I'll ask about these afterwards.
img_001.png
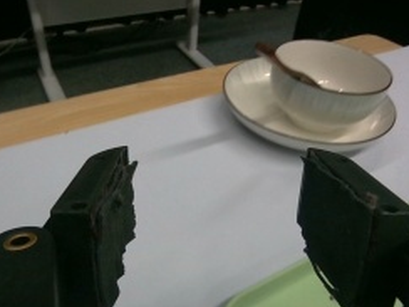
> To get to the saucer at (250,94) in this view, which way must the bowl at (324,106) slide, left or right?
left
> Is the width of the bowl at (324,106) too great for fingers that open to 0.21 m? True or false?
false
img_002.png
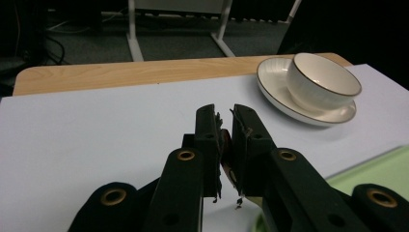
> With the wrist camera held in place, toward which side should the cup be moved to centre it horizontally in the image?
left
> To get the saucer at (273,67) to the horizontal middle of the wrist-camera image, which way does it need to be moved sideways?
left
